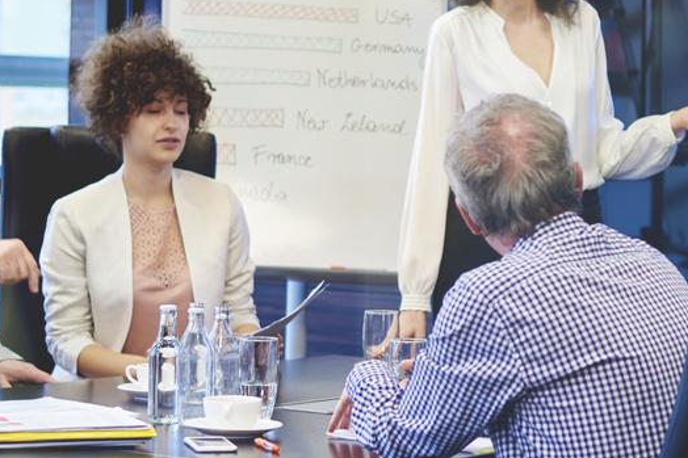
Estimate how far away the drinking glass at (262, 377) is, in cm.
222.1
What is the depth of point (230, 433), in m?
2.098
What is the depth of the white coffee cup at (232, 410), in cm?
210.0
